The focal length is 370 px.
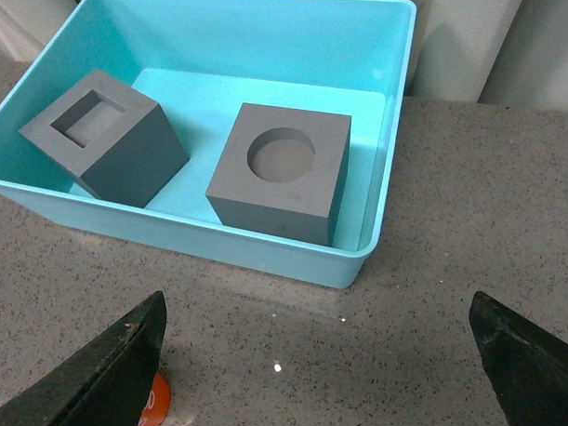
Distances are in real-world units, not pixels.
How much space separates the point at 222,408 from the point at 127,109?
0.25 metres

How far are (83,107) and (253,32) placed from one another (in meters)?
0.18

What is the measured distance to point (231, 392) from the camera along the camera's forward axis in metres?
0.28

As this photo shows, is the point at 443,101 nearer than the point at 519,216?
No

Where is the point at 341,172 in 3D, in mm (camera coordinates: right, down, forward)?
(44, -31, 281)

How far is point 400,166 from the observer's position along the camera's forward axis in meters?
0.36

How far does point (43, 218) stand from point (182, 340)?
20.3 cm

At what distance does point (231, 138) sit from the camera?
287 millimetres

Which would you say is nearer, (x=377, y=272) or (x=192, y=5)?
(x=377, y=272)

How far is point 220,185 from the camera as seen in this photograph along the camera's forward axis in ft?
0.87

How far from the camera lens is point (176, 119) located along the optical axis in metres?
0.41

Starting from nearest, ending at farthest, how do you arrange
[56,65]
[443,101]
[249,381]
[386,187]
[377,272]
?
[386,187] → [249,381] → [377,272] → [56,65] → [443,101]

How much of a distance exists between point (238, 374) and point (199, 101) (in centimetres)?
29.3

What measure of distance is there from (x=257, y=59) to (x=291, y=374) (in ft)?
1.04

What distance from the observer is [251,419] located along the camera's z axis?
0.873 ft

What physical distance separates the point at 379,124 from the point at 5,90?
47.5 centimetres

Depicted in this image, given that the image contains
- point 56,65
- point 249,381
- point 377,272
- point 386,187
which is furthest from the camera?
point 56,65

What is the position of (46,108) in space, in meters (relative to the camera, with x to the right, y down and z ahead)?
(-0.212, -0.093, 0.325)

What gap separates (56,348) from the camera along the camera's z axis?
0.31 m

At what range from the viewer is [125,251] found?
0.34 meters

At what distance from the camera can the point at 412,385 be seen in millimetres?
266

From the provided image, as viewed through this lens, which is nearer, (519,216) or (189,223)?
(189,223)

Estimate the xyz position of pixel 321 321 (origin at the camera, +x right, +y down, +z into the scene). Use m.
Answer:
(0.030, 0.086, 0.294)
